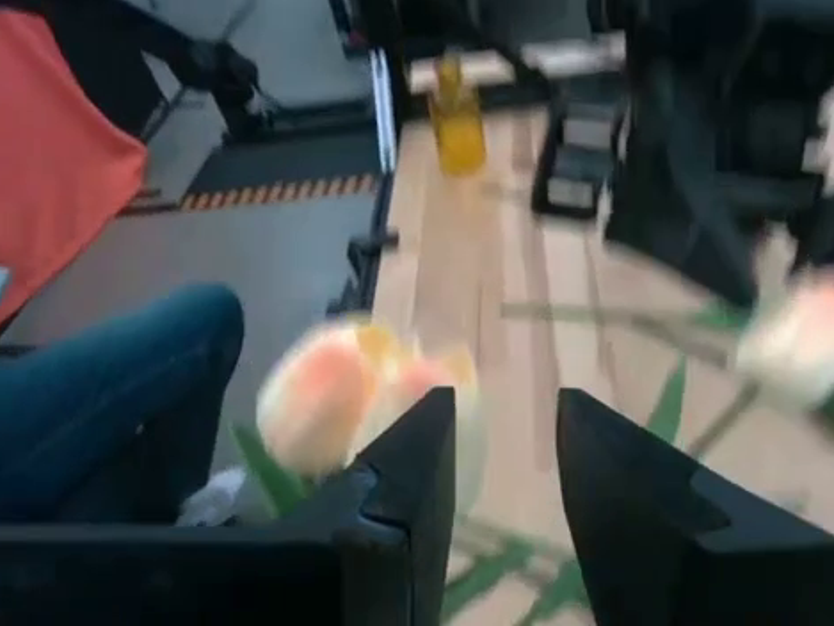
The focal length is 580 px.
Determine if the end effector, advanced 20 centimeters along its pointing direction, would still be short of the long green leaf at 669,404.
Yes
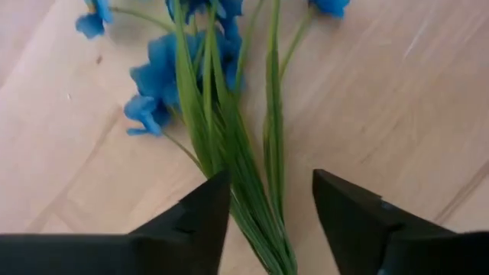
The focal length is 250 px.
Determine if the end effector, advanced 6 centimeters along its pointing direction, would still be short of the stem at 163,24.
Yes
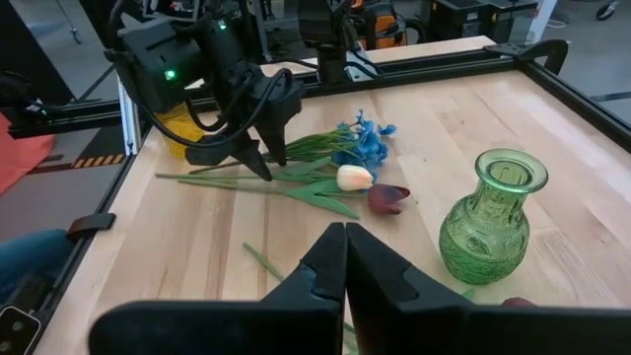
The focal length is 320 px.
Determine if the end effector, advanced 50 centimeters along its pointing direction, would still be short of the dark red tulip at 386,195.
No
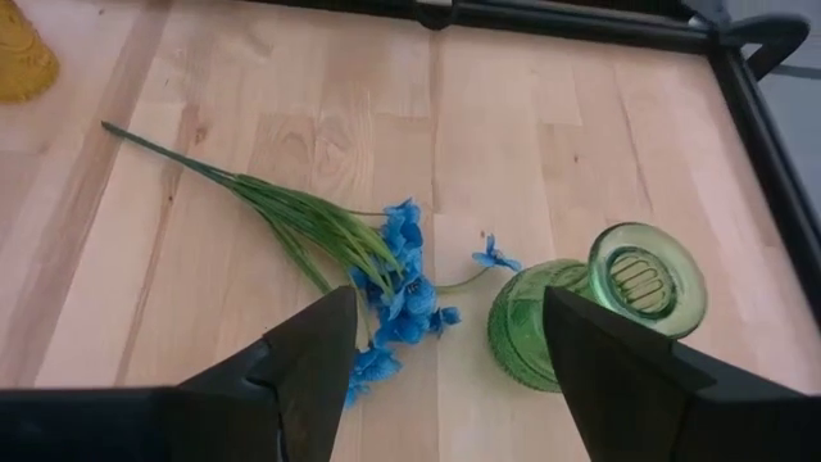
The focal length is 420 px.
Determine if the end effector, advanced 7.2 centimeters along its pointing direction, would still be short of the blue flower sprig at 412,316.
Yes
